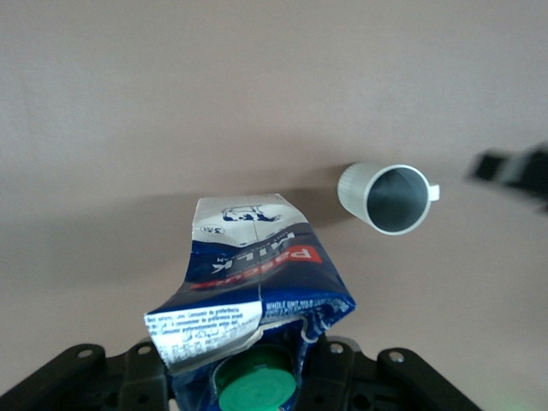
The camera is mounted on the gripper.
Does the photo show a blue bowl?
nope
Could you estimate how far the point at (x=321, y=228) is from the camera? (Unit: m)
0.464
Give the pixel coordinates of the milk.
(x=253, y=274)
Which one is closer up, the point at (x=399, y=379) or the point at (x=143, y=307)?
point at (x=399, y=379)
Find the depth of the cup. (Unit: m)
0.449
